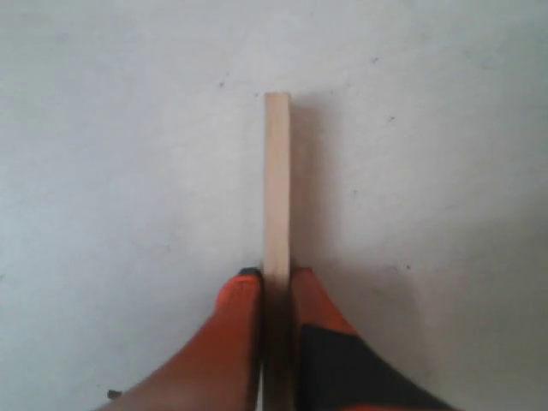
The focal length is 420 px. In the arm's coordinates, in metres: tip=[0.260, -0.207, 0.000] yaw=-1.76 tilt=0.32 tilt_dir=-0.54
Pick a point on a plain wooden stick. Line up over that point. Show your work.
Plain wooden stick: at (276, 393)
Going straight down, the gripper lands at: (275, 291)
Error right in the picture ≈ -0.003 m
Error up in the picture ≈ -0.015 m
Picture right, in the arm's axes = (cos(yaw), sin(yaw)) = (cos(-1.76), sin(-1.76)) = (-0.188, -0.982)
Picture up, in the arm's axes = (-sin(yaw), cos(yaw)) = (0.982, -0.188)
Move = error right · picture right + error up · picture up = -0.003 · (-0.188, -0.982) + (-0.015) · (0.982, -0.188) = (-0.014, 0.006) m
Goal = tip + move = (0.260, -0.207) + (-0.014, 0.006) = (0.246, -0.201) m
Length of the move = √((-0.014)² + 0.006²) = 0.015 m
Lined up to begin with (within 0.02 m)? 0.015 < 0.02, so yes
